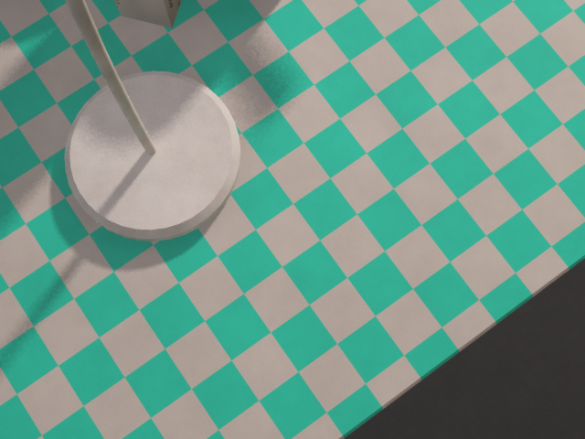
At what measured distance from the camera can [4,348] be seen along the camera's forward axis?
0.485 meters

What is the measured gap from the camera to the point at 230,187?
0.496 metres

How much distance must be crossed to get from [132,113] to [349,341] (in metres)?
0.201

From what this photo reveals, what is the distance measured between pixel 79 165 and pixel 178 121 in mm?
72

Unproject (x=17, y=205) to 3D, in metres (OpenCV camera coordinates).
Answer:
(-0.189, -0.010, 0.507)

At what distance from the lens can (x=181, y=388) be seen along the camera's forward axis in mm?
480

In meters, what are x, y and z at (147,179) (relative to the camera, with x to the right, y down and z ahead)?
(-0.097, -0.027, 0.492)

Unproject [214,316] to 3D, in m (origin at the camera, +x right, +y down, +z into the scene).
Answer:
(-0.052, 0.065, 0.490)

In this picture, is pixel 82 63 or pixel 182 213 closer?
pixel 182 213

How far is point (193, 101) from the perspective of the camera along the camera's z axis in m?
0.505

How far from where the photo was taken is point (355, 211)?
506 millimetres

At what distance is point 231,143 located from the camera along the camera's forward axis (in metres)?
0.498

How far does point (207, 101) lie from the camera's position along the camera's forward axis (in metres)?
0.505

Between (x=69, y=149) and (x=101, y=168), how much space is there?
2.7 cm

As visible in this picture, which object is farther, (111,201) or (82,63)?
(82,63)

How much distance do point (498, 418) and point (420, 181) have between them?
760 millimetres

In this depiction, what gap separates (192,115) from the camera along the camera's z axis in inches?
19.79

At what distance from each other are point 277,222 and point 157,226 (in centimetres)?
8.1

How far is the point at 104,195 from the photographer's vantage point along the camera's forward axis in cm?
49.0

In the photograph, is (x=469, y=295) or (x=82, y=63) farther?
(x=82, y=63)

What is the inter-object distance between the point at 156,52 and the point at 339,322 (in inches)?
9.15
